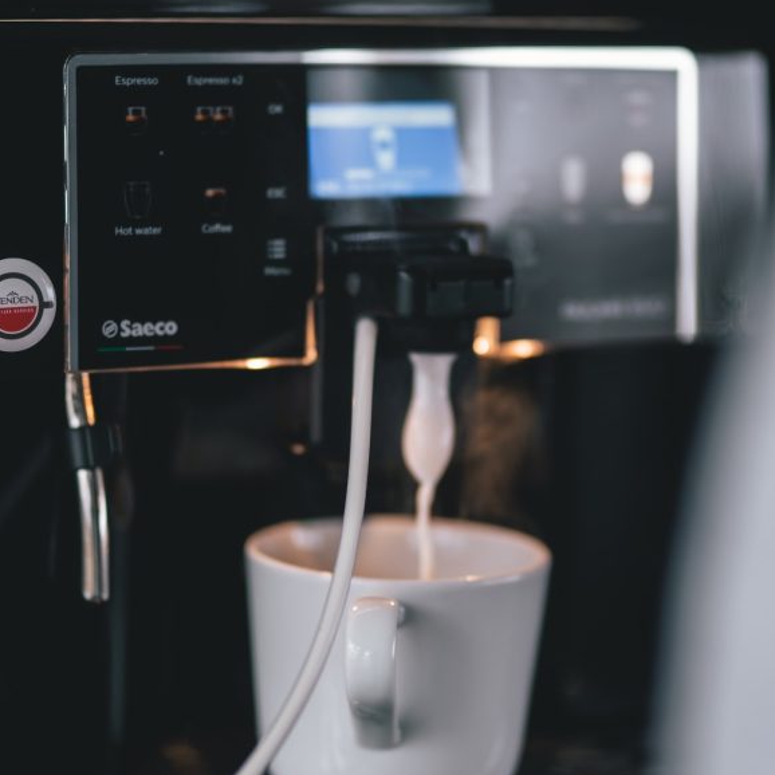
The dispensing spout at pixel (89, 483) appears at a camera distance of 708 millimetres.
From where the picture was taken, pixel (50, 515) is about 730 millimetres away.
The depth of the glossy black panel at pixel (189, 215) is 713 millimetres.
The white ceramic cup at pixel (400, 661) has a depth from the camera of 715 millimetres.
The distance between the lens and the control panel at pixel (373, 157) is 747 millimetres.
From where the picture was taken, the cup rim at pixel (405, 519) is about 787 millimetres away.
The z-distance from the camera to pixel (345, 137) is 741 millimetres.
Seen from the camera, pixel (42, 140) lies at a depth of 688 millimetres.
